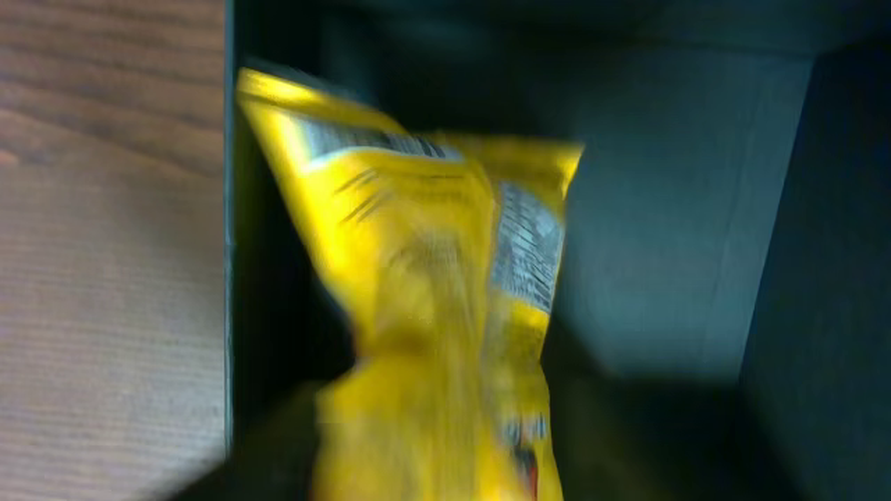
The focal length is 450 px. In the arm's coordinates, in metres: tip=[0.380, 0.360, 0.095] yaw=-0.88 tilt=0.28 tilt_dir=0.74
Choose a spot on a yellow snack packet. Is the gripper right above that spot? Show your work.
Yellow snack packet: at (425, 210)
Spot straight below the gripper: (440, 405)
Error right in the image ≈ -0.005 m
Error up in the image ≈ 0.041 m
Image right, in the arm's axes = (cos(yaw), sin(yaw)) = (cos(-0.88), sin(-0.88)) = (0.637, -0.771)
Image up, in the arm's axes = (-sin(yaw), cos(yaw)) = (0.771, 0.637)
Move = error right × image right + error up × image up = -0.005 × (0.637, -0.771) + 0.041 × (0.771, 0.637) = (0.028, 0.030) m
New position = tip + move = (0.380, 0.360) + (0.028, 0.030) = (0.408, 0.390) m
Distance to move = √(0.028² + 0.030²) = 0.041 m
Lined up (within 0.02 m)? 0.041 ≥ 0.02, so no
